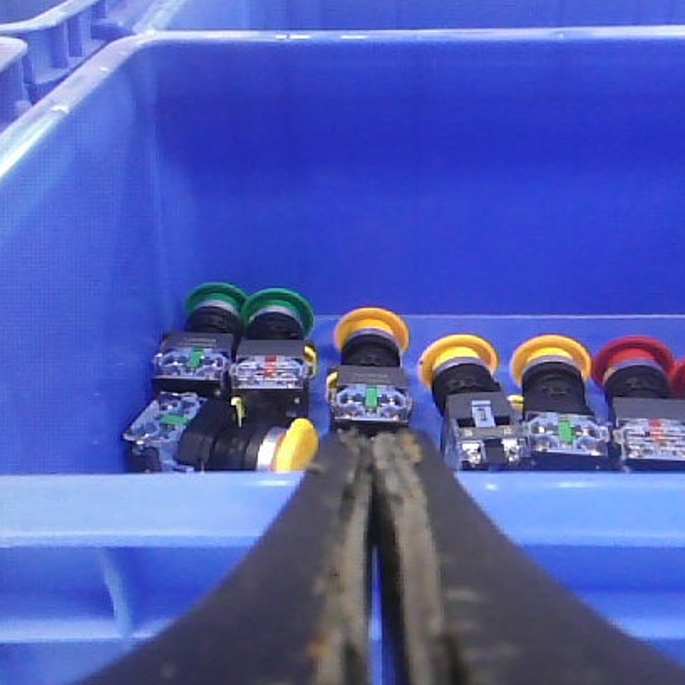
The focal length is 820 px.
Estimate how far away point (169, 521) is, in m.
0.140
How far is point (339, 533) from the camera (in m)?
0.088
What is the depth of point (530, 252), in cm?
44.3
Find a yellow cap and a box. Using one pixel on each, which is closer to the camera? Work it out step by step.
Yellow cap: pixel (456, 345), depth ~ 38.4 cm
Box: pixel (679, 186), depth ~ 42.4 cm
Comparison: 38.4 < 42.4
Closer to the camera: yellow cap
